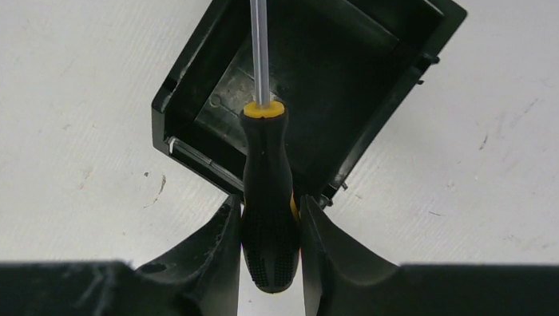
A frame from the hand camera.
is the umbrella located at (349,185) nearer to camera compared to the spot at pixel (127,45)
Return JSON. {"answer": null}
From the spot at pixel (370,57), how far is the spot at pixel (85,252)? (in cm) Return JSON. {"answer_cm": 29.6}
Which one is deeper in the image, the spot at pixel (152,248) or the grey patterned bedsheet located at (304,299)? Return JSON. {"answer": null}
Give the pixel coordinates of a screwdriver. Return JSON. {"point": [266, 167]}
